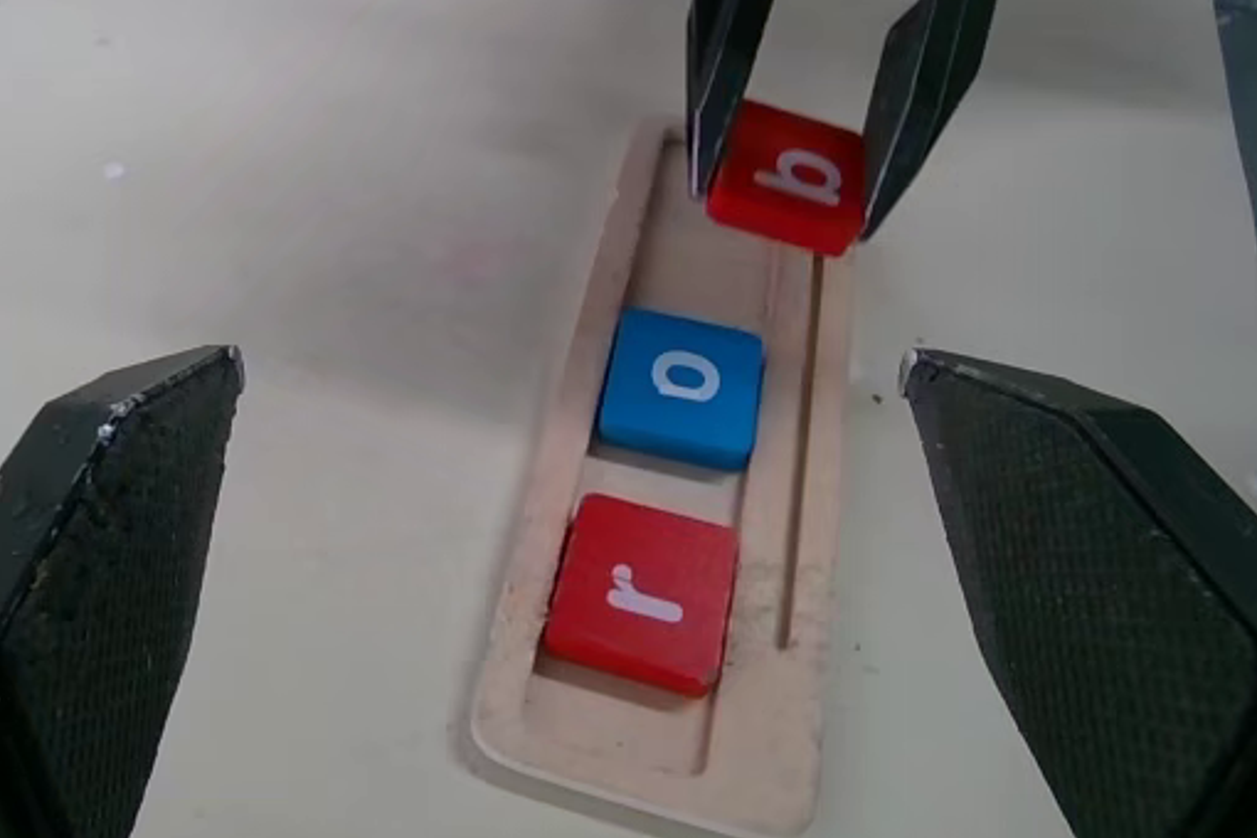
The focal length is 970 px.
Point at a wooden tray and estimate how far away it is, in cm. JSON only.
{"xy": [723, 762], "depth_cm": 15.9}
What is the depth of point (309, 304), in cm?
21.7
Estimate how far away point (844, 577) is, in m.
0.183
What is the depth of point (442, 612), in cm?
17.7
